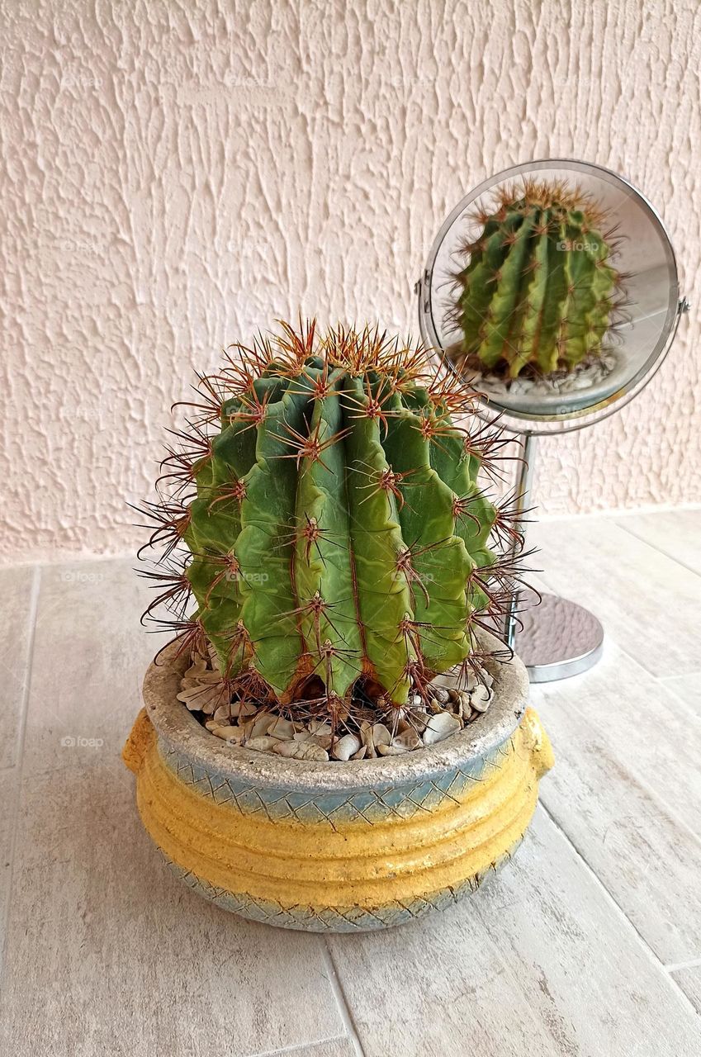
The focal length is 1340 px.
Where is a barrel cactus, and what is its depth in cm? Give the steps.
Pixel: (331, 523)
Edge pixels: (312, 324), (350, 717)
Size in pixels = √((350 − 312)² + (717 − 324)²) = 395 px
Actual size ≈ 22.5 cm
Depth = focal length × actual size ÷ size in pixels = 1340 × 22.5 ÷ 395 = 76.3 cm
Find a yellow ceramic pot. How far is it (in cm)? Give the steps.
Pixel: (336, 812)
Edge pixels: (139, 812), (533, 808)
Size in pixels = √((533 − 139)² + (812 − 808)²) = 394 px
Actual size ≈ 22.5 cm
Depth = focal length × actual size ÷ size in pixels = 1340 × 22.5 ÷ 394 = 76.5 cm
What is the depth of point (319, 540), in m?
0.735
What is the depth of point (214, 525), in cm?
77.9
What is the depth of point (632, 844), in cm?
90.1
